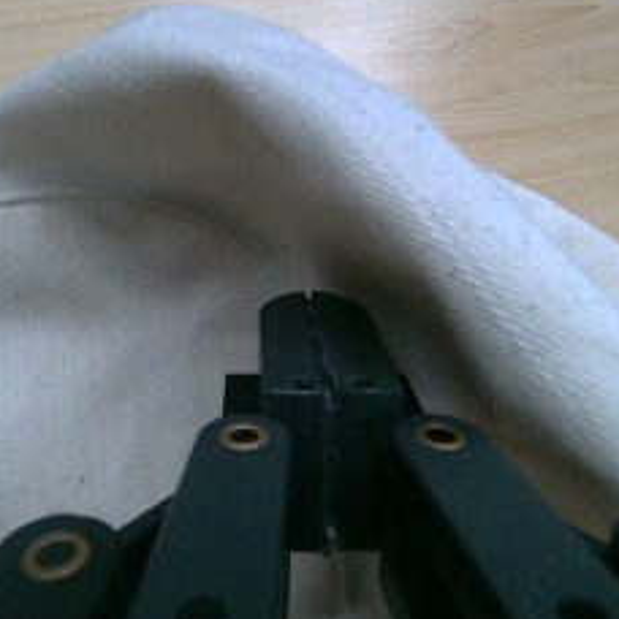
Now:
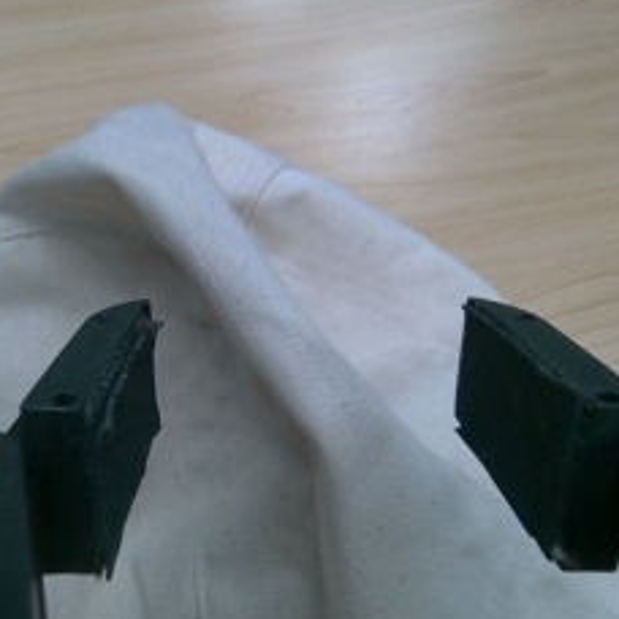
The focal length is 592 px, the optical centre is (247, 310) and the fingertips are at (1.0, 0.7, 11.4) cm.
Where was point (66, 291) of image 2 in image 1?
[73, 294]
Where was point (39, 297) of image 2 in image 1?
[29, 303]
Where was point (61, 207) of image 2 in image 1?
[71, 156]
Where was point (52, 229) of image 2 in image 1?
[53, 193]
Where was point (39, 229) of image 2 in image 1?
[31, 192]
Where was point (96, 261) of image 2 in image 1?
[120, 246]
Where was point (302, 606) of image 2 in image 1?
out of view
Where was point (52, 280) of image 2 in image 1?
[52, 276]
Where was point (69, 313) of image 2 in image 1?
[79, 329]
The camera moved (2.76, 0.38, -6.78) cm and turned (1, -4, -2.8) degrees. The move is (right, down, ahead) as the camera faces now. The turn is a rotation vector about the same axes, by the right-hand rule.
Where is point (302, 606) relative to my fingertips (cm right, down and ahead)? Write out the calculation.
Match in image 1: out of view, so can't triangulate
Depth ≈ 17.9 cm
Right of the camera ≈ 1.7 cm
Down from the camera ≈ 9.1 cm
Offset = (right, down, depth) - fingertips = (1.7, 9.1, 17.9) - (1.0, 0.7, 11.4) = (0.7, 8.4, 6.5) cm
Between the fingers? no
